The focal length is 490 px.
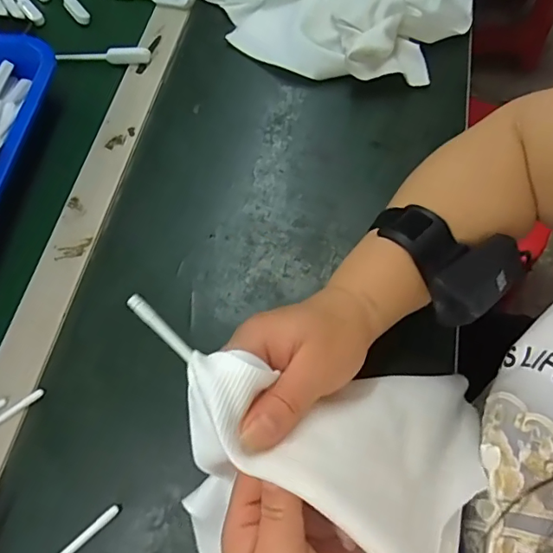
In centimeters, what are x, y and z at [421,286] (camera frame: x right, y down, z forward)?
(9.3, 0.5, 31.9)

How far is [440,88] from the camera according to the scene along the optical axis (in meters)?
0.456

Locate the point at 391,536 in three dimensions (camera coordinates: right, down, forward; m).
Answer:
(0.056, 0.124, 0.253)

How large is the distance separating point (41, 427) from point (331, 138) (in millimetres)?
323

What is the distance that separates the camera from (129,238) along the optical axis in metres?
0.410

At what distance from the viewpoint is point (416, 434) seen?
308mm

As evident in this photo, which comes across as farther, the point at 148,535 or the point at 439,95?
the point at 439,95

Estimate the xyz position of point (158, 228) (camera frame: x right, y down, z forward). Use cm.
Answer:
(-9.8, -4.2, 41.5)

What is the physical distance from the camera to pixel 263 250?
1.327 feet

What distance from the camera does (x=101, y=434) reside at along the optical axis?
359mm

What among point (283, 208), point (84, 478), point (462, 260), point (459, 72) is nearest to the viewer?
point (462, 260)

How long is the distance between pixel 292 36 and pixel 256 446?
0.386 metres

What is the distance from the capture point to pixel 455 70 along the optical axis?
463mm

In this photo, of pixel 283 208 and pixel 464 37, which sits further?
pixel 464 37

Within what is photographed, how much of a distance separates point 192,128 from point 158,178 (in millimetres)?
62

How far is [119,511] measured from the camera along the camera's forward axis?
34.2 centimetres

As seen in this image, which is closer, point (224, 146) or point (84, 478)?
point (84, 478)

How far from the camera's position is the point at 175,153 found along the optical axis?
1.467 ft

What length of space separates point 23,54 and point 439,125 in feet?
1.325

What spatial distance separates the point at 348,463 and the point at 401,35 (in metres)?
0.394

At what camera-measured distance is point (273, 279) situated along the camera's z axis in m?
0.396

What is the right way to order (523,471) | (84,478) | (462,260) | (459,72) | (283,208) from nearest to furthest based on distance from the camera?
(523,471) < (462,260) < (84,478) < (283,208) < (459,72)

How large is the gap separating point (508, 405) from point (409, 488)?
0.078 meters
